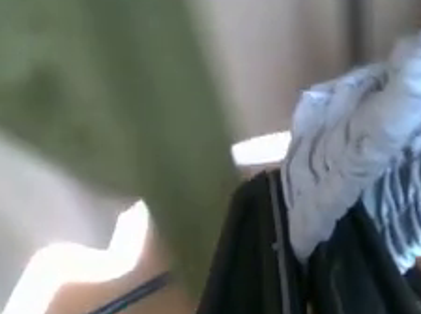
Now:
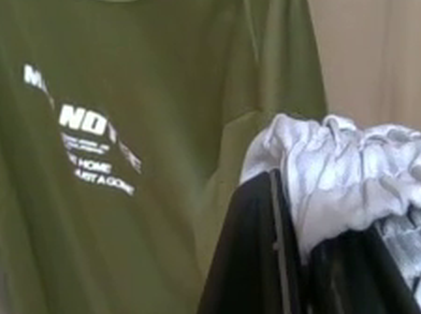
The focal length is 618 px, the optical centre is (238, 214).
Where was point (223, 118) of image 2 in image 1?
out of view
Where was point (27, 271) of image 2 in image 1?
out of view
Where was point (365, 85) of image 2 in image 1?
out of view
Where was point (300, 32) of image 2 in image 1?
out of view
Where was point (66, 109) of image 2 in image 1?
out of view
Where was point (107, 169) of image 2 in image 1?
out of view
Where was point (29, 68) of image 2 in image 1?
out of view
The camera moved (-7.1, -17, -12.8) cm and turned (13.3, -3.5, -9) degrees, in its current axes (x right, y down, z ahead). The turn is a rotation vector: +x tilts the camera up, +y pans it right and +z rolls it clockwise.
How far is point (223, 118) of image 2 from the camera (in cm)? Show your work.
Same point in image 1: out of view, so can't triangulate
Estimated depth ~ 34.7 cm
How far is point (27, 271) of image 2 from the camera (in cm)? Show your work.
Same point in image 1: out of view, so can't triangulate
Estimated depth ~ 67.2 cm
